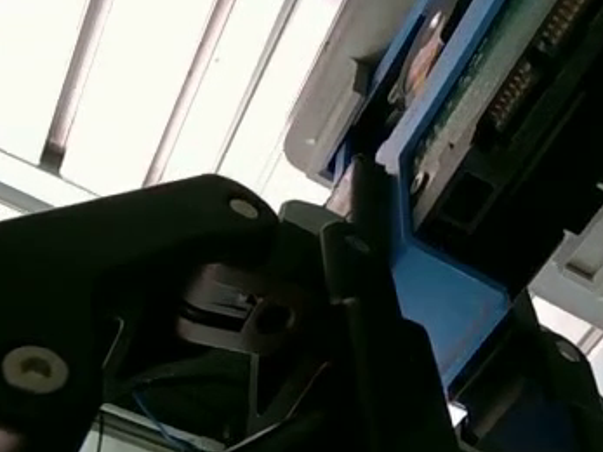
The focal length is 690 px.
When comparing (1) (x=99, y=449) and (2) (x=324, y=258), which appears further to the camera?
(1) (x=99, y=449)

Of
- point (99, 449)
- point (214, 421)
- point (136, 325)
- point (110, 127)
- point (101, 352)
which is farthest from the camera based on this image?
point (99, 449)

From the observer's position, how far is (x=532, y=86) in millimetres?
106

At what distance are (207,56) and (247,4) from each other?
0.024 m

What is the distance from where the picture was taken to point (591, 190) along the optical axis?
0.356 ft

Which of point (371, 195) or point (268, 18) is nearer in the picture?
point (371, 195)

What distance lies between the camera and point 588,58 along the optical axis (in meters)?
0.101

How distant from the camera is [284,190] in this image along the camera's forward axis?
11.03 inches

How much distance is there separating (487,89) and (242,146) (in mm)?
167

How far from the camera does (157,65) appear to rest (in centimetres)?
26.4

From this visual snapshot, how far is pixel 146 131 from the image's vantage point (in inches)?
10.87

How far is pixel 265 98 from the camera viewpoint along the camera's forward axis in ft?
0.867

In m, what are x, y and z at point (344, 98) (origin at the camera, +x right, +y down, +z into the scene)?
(0.015, -0.043, 0.240)

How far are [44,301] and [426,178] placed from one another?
75 mm

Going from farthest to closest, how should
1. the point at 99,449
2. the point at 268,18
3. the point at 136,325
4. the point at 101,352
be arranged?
the point at 99,449 → the point at 268,18 → the point at 136,325 → the point at 101,352

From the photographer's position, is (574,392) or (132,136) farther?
(132,136)

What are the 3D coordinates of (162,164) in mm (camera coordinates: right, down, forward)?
(-54, -24, 282)

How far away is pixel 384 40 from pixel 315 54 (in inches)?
1.02

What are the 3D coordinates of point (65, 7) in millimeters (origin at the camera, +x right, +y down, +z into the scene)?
(-83, -77, 259)

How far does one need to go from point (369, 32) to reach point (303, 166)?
0.178 feet

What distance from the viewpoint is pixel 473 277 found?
0.387 ft

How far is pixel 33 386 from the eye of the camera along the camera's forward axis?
0.229 ft
